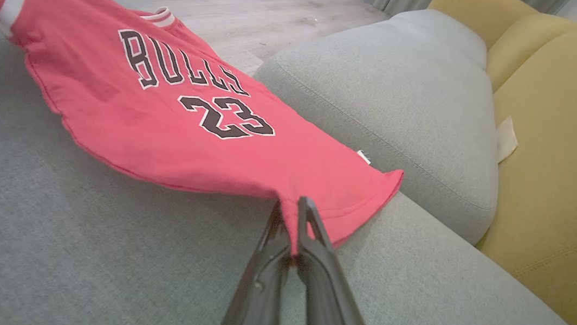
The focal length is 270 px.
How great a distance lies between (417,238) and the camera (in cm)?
28.1

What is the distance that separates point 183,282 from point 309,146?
18.4 centimetres

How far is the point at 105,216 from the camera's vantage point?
17.5cm

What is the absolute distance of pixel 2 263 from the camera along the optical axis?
5.50 inches

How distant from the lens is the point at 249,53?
1267 millimetres

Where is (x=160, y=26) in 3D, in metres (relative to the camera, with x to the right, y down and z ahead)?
(-0.158, -0.167, 0.340)

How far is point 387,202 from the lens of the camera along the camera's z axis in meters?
0.29

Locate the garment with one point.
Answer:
[188, 131]

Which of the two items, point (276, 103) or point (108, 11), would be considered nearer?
point (108, 11)

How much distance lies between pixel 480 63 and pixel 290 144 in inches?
60.39

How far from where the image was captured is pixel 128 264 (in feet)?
0.53

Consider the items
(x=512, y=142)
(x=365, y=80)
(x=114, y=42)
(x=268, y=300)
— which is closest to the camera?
(x=268, y=300)

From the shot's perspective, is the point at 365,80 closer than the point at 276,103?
No

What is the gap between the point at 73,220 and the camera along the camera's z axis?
16.7cm

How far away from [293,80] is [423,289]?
42.2 cm

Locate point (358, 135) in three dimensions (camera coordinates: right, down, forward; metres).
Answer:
(0.129, -0.049, 0.497)

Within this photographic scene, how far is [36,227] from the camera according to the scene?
15.7 cm

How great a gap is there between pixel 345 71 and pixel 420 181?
0.27 meters
